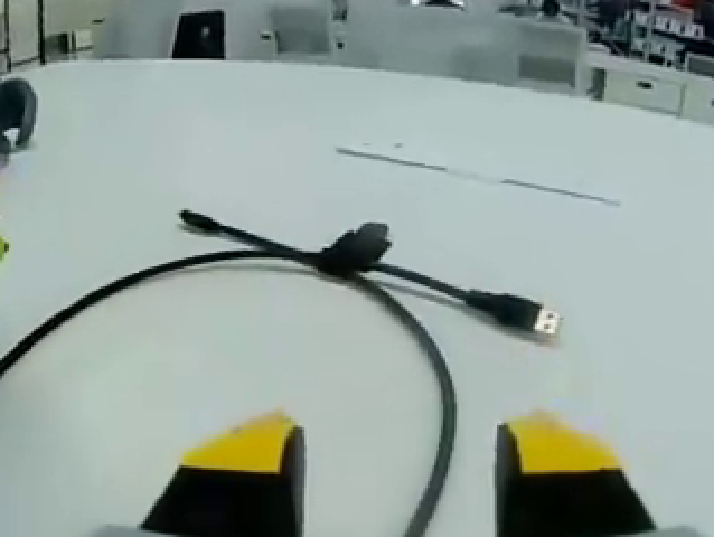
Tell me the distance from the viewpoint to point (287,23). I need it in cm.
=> 240.4
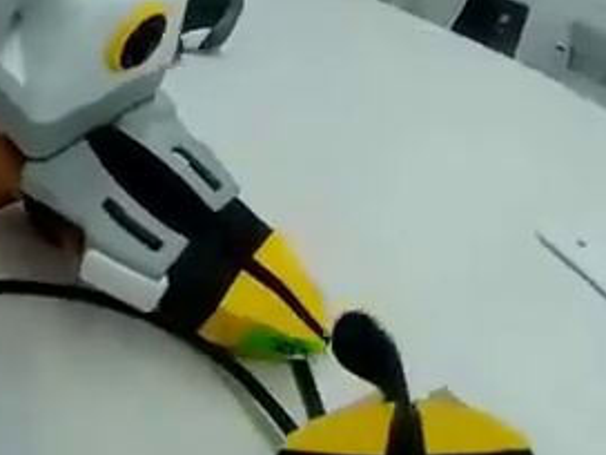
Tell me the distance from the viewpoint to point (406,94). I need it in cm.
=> 53.1
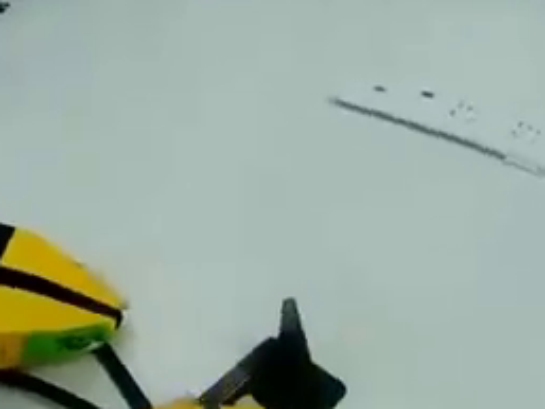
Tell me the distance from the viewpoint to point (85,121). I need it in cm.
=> 30.8
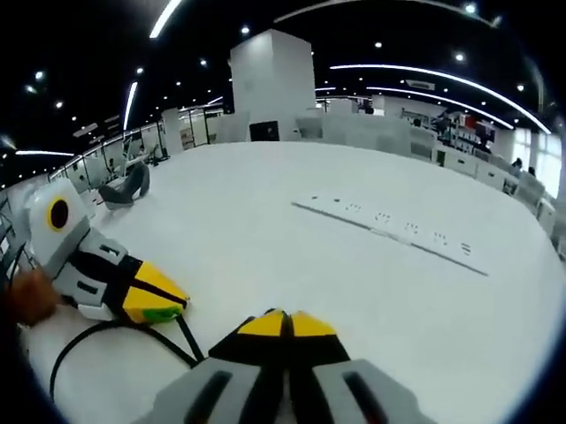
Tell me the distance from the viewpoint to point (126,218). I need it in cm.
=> 29.7
